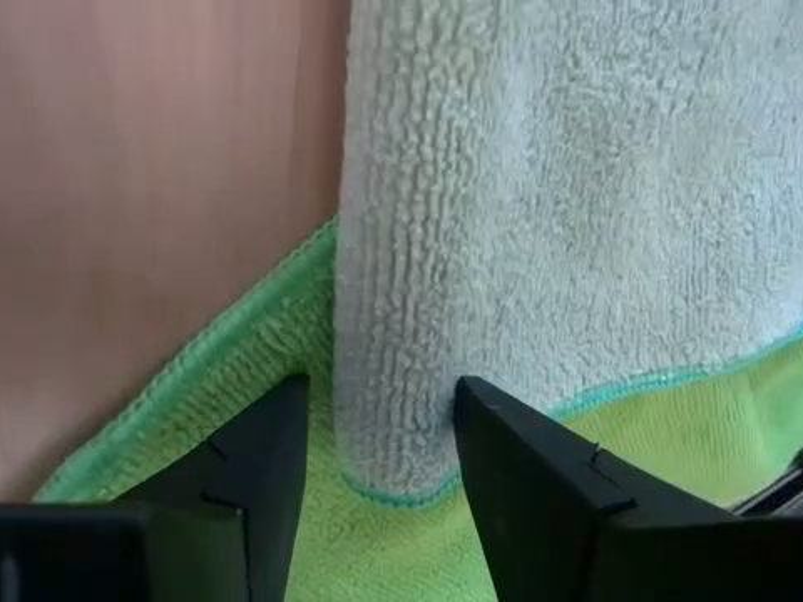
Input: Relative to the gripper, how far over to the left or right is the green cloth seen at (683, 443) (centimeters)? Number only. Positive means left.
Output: -11.4
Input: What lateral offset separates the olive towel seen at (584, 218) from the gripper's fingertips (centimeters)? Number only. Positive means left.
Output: -4.6
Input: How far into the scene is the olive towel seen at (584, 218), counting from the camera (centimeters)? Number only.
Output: 12.2
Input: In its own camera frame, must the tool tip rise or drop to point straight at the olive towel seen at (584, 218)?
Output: up
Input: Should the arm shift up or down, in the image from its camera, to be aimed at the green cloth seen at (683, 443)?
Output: down
